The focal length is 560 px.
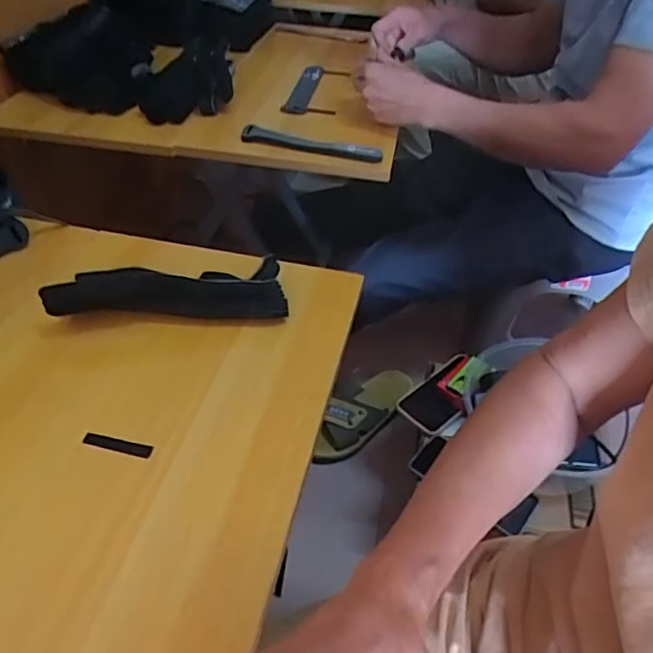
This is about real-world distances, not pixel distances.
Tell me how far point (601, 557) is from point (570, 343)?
0.124 metres

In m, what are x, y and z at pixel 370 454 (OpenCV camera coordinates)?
(0.077, 0.225, 0.973)

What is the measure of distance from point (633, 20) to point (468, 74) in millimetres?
759

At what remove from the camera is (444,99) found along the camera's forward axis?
0.734 m

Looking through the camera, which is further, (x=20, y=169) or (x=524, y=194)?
(x=20, y=169)

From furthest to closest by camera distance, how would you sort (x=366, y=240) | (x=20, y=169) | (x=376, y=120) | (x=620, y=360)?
(x=366, y=240), (x=20, y=169), (x=376, y=120), (x=620, y=360)

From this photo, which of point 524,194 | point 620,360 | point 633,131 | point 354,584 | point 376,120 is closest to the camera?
point 354,584

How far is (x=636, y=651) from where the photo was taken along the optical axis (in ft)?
0.890

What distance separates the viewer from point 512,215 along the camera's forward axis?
0.882 m

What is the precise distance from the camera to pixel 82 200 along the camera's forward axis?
1.273 meters

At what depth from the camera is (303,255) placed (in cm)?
144.6

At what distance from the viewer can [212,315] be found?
50.5cm

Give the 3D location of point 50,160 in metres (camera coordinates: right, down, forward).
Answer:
(-0.568, -0.342, 1.142)

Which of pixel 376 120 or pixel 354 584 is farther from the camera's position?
pixel 376 120

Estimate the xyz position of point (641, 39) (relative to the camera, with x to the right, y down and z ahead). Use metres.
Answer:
(0.361, -0.328, 0.636)

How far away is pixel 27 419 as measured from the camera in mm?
438

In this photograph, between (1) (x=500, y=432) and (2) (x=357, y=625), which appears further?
(1) (x=500, y=432)

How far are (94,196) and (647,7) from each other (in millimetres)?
1096

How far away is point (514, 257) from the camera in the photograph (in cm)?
86.7

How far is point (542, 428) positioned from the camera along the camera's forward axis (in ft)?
1.096

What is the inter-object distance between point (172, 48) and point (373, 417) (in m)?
0.745

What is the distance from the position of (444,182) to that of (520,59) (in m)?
0.313

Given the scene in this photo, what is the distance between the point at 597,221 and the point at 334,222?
68.1 centimetres
